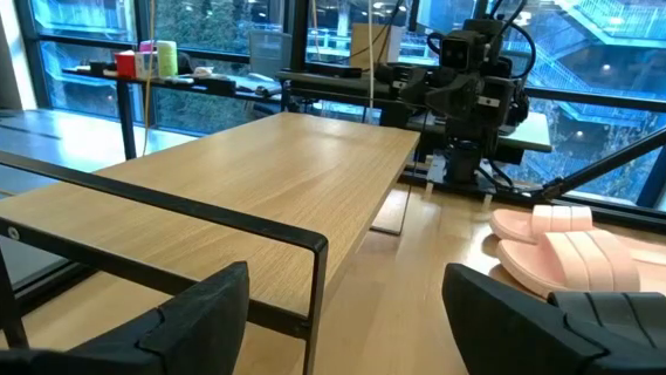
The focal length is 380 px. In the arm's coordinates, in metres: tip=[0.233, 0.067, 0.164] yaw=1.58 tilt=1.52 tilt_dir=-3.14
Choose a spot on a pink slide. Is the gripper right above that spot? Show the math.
Pink slide: at (583, 261)
Where the gripper would land: below the image
Error right in the image: about 0.289 m
Error up in the image: about 0.256 m
Image right, in the arm's axes = (cos(yaw), sin(yaw)) = (cos(1.58), sin(1.58)) = (-0.009, 1.000)
Image up, in the arm's axes = (-sin(yaw), cos(yaw)) = (-1.000, -0.009)
Move = error right * image right + error up * image up = 0.289 * (-0.009, 1.000) + 0.256 * (-1.000, -0.009) = (-0.259, 0.287) m
Target = tip + move = (0.233, 0.067) + (-0.259, 0.287) = (-0.026, 0.354) m
Distance to move = sqrt((-0.259)^2 + 0.287^2) = 0.387 m
Lined up (within 0.02 m)? 0.387 >= 0.02, so no
